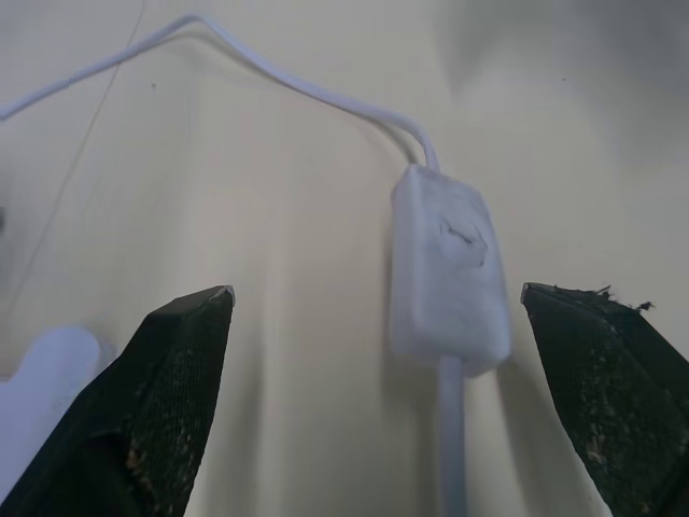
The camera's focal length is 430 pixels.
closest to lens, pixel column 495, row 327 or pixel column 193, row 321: pixel column 193, row 321
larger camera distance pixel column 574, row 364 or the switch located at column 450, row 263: switch located at column 450, row 263
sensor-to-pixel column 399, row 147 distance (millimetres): 181
